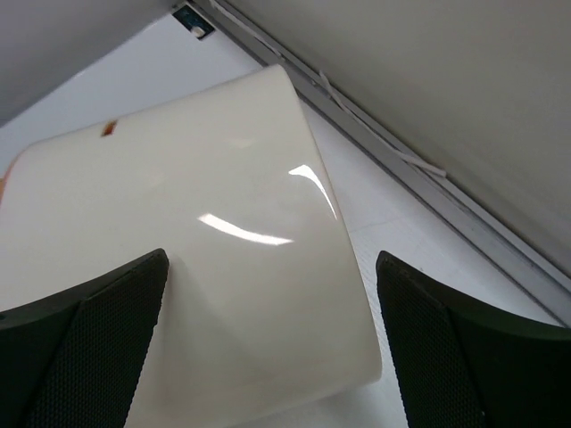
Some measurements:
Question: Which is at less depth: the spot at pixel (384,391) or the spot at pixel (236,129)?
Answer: The spot at pixel (236,129).

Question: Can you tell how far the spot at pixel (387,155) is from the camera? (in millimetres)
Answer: 449 millimetres.

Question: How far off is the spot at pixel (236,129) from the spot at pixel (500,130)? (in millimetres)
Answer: 261 millimetres.

